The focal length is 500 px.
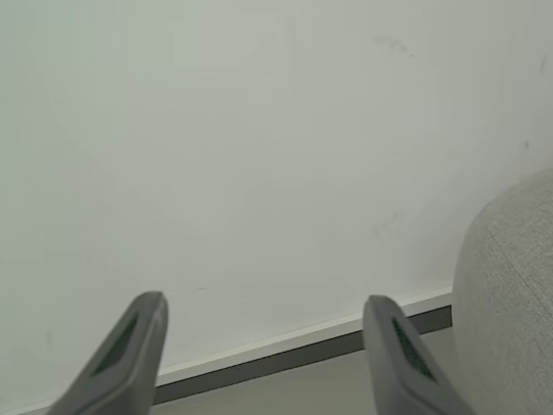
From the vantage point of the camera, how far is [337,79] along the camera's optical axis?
0.612 m

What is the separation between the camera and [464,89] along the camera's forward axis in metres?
0.615

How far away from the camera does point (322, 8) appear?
1.908 feet

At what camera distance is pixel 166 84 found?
61.7 centimetres

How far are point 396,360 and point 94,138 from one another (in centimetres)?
62.6

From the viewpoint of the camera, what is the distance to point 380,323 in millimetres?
95

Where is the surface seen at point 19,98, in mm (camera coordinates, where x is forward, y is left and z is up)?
(625, 317, 133)

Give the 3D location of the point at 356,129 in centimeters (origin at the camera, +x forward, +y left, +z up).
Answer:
(63.7, -9.6, 9.5)

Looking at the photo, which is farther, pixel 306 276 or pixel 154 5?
pixel 306 276

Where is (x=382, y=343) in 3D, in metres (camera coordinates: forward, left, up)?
(0.089, -0.019, -0.025)

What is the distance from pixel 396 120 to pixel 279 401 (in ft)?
1.481

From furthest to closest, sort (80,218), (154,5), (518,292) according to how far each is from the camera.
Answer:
1. (80,218)
2. (154,5)
3. (518,292)

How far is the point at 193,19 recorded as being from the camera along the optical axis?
0.588 metres

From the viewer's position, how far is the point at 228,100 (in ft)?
2.049

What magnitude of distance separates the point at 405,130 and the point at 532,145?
0.537 ft

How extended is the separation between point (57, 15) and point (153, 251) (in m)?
0.314

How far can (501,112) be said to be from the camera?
62.7cm

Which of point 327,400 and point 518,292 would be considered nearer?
point 518,292

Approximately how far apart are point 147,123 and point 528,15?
1.499ft

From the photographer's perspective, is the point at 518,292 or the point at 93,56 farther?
the point at 93,56

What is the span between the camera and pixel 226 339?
780 mm

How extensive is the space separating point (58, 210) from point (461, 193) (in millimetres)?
547

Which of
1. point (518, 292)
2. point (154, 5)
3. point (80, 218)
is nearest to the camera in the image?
point (518, 292)
